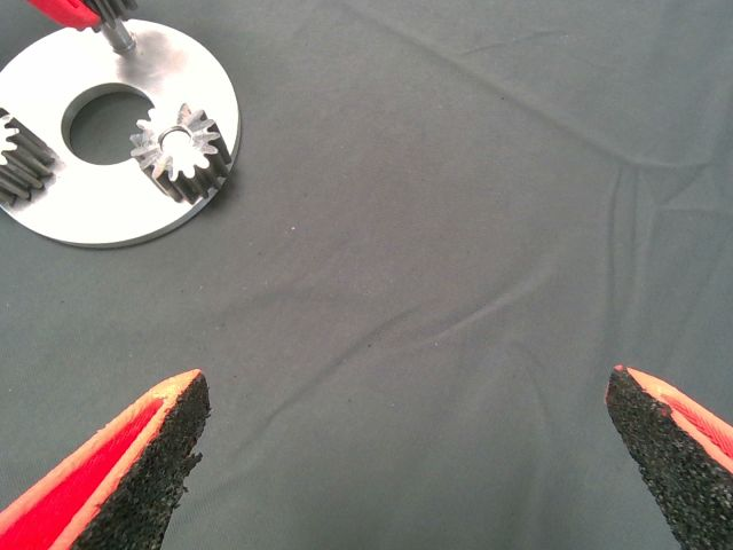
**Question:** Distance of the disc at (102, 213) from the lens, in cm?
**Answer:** Looks like 21.9 cm.

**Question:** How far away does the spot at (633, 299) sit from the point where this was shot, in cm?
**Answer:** Maybe 23.6 cm.

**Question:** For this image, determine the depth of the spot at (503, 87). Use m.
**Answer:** Maybe 0.262 m.

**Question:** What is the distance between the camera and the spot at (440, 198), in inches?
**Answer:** The spot at (440, 198) sits about 9.5 in away.

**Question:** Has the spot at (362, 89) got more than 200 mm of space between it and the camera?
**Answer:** yes

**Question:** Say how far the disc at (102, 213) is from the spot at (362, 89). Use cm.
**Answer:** Just about 15.5 cm.

